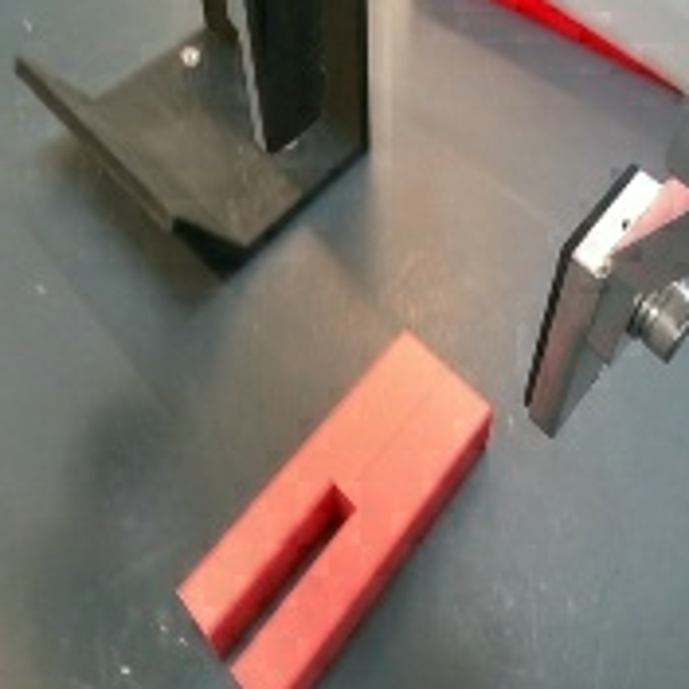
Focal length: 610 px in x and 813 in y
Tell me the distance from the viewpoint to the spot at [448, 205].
27.2 cm
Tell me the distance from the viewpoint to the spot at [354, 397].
20.7 cm
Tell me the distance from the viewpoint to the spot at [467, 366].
22.9 cm
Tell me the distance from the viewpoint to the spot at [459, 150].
29.0 cm
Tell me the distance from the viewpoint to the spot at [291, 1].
16.2 cm
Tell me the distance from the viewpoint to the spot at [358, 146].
28.6 cm
